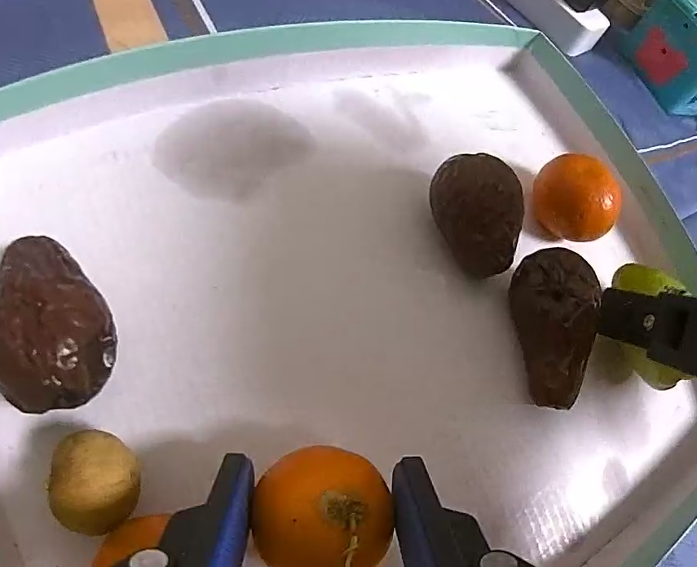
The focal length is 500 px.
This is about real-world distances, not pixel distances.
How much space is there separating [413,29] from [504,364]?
151 mm

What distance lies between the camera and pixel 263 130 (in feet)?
0.618

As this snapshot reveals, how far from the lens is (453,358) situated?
16.9 centimetres

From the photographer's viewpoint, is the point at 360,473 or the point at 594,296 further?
the point at 594,296

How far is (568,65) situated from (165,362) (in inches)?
9.54

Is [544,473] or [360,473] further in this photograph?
[544,473]

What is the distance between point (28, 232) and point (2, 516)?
93mm

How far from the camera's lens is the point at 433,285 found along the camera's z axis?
0.588 ft

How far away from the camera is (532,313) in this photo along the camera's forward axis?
0.537ft

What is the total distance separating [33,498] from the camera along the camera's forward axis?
112 millimetres

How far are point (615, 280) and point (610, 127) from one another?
92 millimetres

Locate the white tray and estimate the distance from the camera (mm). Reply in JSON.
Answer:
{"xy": [570, 90], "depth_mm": 238}

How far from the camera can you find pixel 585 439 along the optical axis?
0.171m

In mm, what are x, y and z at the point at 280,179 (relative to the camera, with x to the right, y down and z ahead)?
(-24, -39, 181)

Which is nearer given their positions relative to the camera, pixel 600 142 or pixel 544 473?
pixel 544 473

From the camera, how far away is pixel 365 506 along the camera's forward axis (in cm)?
10.1

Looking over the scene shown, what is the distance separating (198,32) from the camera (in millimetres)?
200

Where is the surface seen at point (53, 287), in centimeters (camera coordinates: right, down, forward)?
(-7.5, 0.0, 11.3)
